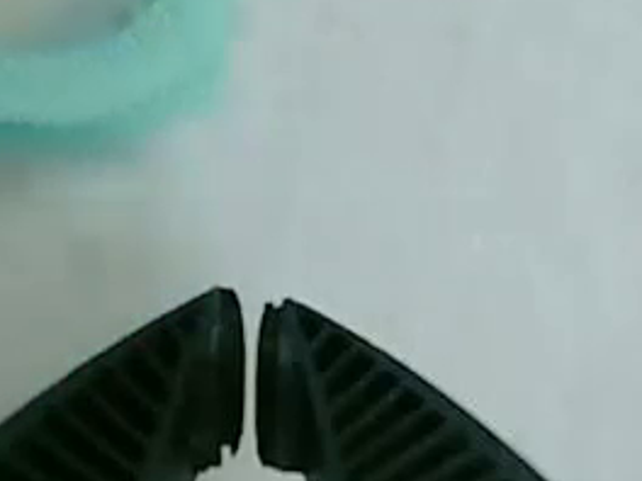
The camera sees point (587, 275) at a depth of 0.194 metres.
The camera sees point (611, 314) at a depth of 0.193 metres.
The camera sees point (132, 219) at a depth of 0.182 metres.
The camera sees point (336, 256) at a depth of 0.186 metres.
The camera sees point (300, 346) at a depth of 0.128 metres.
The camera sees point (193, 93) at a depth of 0.184 metres.
